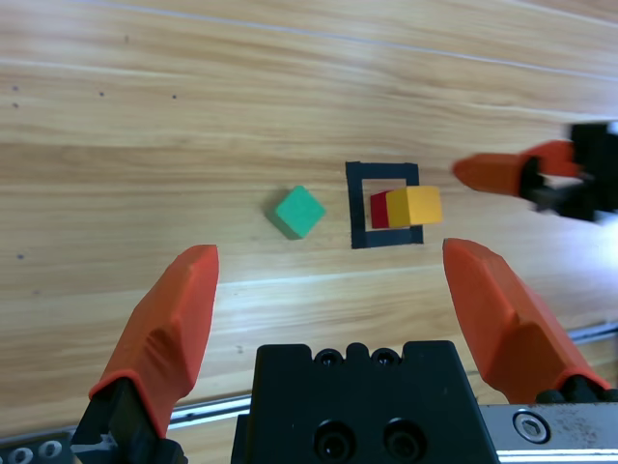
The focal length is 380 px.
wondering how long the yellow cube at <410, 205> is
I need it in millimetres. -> It's 54 mm long.
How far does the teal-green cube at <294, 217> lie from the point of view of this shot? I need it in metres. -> Close to 0.379 m.
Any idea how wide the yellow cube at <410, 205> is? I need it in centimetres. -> Around 3.8 cm across.
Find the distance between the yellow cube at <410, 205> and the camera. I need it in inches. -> That's 15.0 in.
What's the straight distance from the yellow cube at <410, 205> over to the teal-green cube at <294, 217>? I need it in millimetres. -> Best guess: 117 mm.
